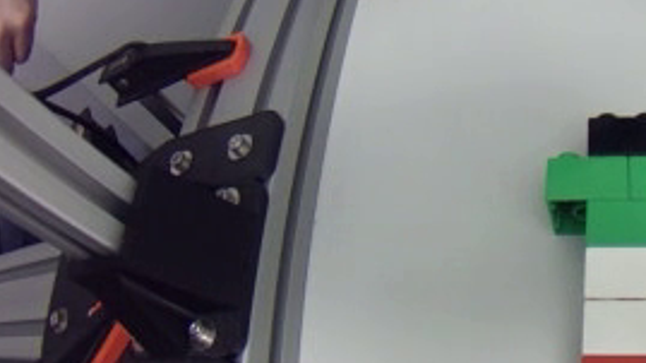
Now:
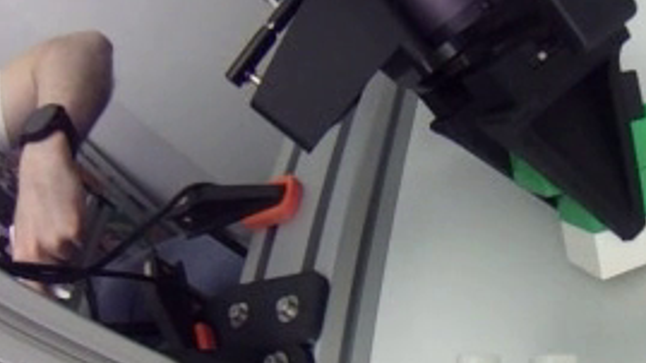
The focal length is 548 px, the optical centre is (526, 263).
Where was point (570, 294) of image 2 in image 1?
[525, 139]
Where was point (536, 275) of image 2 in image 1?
[491, 124]
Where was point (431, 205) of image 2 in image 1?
[379, 68]
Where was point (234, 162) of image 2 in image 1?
hidden
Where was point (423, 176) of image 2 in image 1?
[371, 44]
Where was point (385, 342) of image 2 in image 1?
[332, 191]
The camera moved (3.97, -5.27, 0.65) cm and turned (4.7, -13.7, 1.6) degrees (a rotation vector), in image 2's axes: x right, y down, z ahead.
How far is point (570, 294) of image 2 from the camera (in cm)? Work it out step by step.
Match in image 1: (525, 139)
Lens distortion: small
With the camera's turn undone = (525, 139) rotated by (-4.7, 13.7, -1.6) degrees = (655, 181)
Disparity in y = 181 - 294 = -113 px
Pixels from centre = 181 - 263 = -82 px
Depth = (focal length * move down - pixels from centre * move ahead) / disparity = (548 * (-5.27) - (-82) * 0.65) / (-113) = (-2887.96 - (-53.3)) / (-113) = -2834.66 / (-113) = 25.1 cm
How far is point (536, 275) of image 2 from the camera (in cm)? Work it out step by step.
Match in image 1: (491, 124)
Lens distortion: small
With the camera's turn undone = (491, 124) rotated by (-4.7, 13.7, -1.6) degrees = (619, 169)
Disparity in y = 169 - 275 = -106 px
Pixels from centre = 169 - 263 = -94 px
Depth = (focal length * move down - pixels from centre * move ahead) / disparity = (548 * (-5.27) - (-94) * 0.65) / (-106) = (-2887.96 - (-61.1)) / (-106) = -2826.86 / (-106) = 26.7 cm
